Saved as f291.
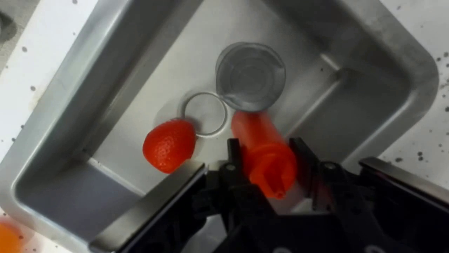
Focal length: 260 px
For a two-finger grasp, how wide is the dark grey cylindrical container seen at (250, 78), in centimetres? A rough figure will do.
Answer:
4 cm
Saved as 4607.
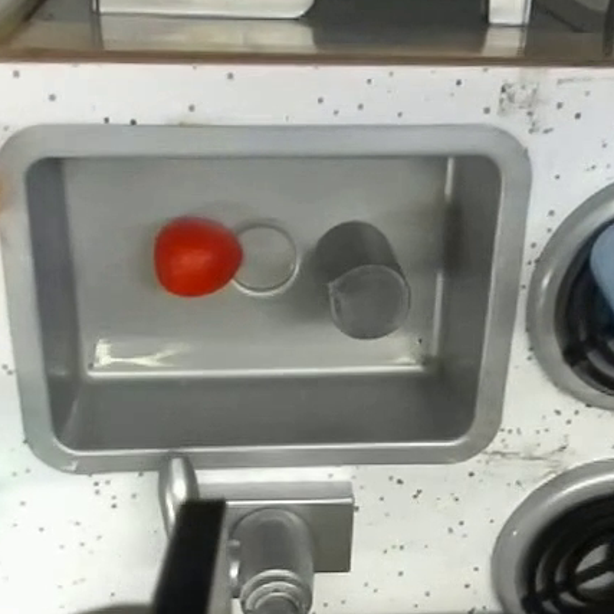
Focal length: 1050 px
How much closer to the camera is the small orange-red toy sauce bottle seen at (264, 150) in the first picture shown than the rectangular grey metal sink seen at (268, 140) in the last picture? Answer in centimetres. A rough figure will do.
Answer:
34 cm
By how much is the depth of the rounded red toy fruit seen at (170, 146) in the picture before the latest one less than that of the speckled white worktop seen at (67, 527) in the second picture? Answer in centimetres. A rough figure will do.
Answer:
37 cm
